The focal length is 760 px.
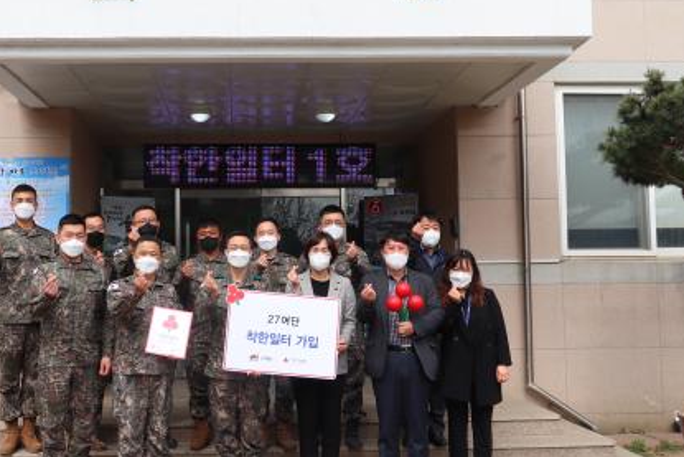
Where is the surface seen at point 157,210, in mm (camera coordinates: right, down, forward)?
(-2396, -235, 9630)

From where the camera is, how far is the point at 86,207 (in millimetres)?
8507

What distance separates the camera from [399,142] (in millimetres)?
10237

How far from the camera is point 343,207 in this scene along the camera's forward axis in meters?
10.0

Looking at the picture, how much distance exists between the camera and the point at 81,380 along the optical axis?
5392 millimetres

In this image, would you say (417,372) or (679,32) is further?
(679,32)

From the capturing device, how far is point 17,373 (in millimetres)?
5979

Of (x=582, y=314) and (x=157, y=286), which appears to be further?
(x=582, y=314)

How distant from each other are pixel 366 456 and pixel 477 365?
4.68ft

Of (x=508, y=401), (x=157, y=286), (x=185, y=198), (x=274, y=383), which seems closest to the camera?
(x=157, y=286)

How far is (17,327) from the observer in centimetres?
589

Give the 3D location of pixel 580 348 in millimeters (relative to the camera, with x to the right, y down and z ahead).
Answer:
(2570, 1301, 8510)

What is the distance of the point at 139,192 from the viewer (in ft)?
32.2

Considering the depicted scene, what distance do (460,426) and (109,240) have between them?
4.96 metres

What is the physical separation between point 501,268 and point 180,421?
3854mm

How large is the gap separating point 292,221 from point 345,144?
1282 millimetres

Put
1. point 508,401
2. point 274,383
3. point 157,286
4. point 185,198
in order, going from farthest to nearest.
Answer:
point 185,198 → point 508,401 → point 274,383 → point 157,286

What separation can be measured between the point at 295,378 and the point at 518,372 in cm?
350

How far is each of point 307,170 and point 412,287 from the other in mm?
3826

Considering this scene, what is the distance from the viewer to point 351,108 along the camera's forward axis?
832cm

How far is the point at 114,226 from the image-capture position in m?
8.98

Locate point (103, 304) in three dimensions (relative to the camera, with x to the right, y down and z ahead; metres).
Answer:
(-1.81, 0.58, 5.59)
